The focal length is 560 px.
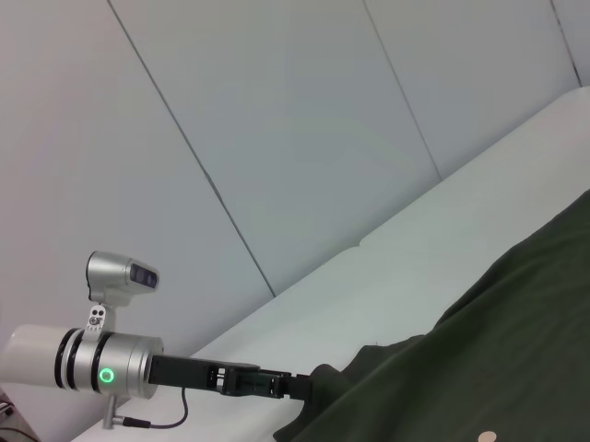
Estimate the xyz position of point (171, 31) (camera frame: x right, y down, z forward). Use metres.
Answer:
(-0.189, -0.282, 0.828)

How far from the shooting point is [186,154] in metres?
0.856

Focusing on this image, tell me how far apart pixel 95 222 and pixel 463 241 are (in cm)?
52.0

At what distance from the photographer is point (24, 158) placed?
2.519 feet

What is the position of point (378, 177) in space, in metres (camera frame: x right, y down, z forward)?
(0.139, -0.082, 0.998)

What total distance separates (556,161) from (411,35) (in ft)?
1.109

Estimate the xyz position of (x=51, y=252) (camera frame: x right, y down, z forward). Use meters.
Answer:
(-0.351, 0.042, 0.794)

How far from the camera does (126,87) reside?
0.811m

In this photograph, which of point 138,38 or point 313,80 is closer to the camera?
point 138,38

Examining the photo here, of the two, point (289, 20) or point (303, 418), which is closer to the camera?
point (303, 418)

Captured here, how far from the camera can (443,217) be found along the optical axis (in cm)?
86.5

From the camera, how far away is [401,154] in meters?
1.012

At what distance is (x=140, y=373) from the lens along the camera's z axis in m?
0.492

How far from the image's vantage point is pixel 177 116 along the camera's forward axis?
0.845 m

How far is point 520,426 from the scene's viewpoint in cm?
41.0

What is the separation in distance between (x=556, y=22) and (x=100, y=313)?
3.376 feet

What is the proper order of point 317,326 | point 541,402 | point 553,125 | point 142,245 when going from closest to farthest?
point 541,402
point 317,326
point 142,245
point 553,125

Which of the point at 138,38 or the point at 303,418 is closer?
the point at 303,418

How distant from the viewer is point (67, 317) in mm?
812

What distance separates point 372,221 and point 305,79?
275 millimetres

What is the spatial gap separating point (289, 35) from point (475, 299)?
1.744 ft

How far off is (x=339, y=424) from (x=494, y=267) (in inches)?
9.92

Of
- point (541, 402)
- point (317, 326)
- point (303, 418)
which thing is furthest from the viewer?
point (317, 326)
